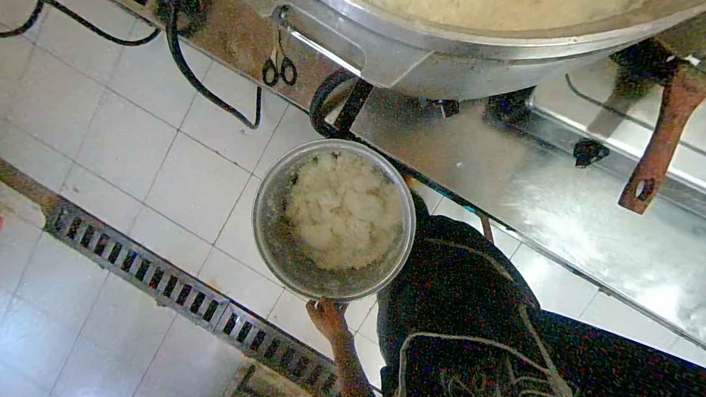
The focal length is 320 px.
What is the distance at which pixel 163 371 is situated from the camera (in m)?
1.635

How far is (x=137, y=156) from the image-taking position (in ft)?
5.073

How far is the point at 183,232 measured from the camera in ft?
4.824

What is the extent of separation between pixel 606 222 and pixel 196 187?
147.1 centimetres

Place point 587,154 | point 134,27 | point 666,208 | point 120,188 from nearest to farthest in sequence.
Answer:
point 587,154 → point 666,208 → point 134,27 → point 120,188

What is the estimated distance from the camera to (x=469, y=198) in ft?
1.993

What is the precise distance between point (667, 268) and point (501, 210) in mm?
306

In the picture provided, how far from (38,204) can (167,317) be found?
2.427 ft

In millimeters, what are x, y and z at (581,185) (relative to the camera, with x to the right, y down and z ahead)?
(414, -23, 585)

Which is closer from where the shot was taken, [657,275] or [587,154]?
[587,154]

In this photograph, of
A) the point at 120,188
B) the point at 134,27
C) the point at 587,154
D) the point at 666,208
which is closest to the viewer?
the point at 587,154

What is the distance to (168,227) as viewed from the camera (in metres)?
1.472

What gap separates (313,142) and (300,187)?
20.2 centimetres

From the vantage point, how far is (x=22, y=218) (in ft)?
4.972

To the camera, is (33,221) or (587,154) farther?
(33,221)

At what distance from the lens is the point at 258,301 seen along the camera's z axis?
1477 mm

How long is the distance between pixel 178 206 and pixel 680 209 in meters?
1.632

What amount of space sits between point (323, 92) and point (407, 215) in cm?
29.9

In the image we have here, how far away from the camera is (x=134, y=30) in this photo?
1.295 meters

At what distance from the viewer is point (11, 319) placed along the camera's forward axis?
56.95 inches

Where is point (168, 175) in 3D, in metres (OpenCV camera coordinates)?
(-0.830, -0.104, 1.448)

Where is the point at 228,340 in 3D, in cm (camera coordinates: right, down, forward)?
(-58.3, 66.6, 151.7)

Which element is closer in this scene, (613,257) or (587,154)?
(587,154)
